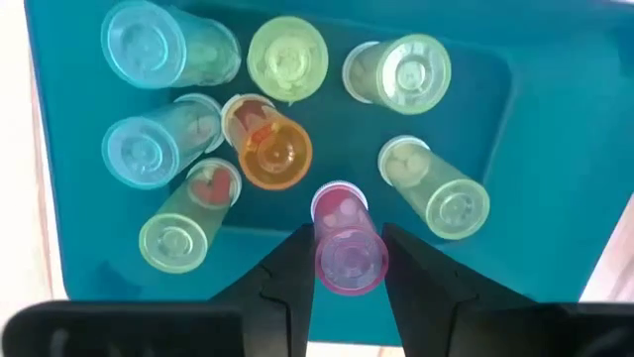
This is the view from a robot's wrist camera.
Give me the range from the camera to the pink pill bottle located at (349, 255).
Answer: ~9.2 centimeters
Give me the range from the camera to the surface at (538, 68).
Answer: ~14.8 centimeters
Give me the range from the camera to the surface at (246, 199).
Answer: ~17.0 centimeters
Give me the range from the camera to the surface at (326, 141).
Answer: ~16.3 centimeters
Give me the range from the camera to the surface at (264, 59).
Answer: ~8.9 centimeters
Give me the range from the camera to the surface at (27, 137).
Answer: ~15.2 centimeters
